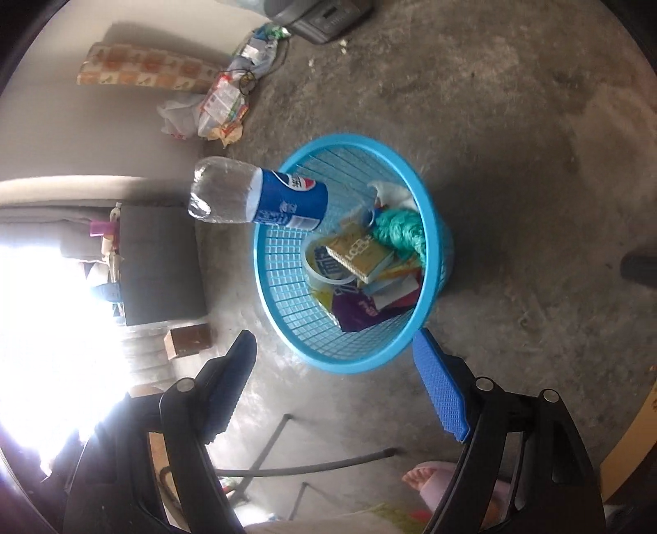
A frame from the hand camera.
1. Tell me how far into the scene the point at x=334, y=295 sits, measured from the camera. In cm, please. Round it. Leave out the unit.
35
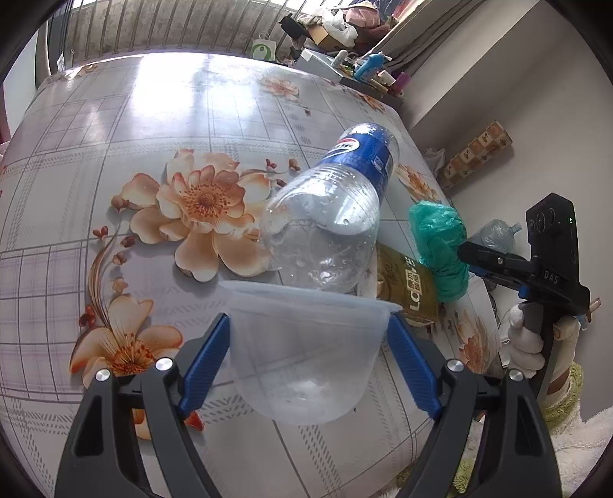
2. Tell me how far into the scene the point at x=416, y=172 sits, measured from the camera. In cm, please. Round it. Leave out the unit.
37
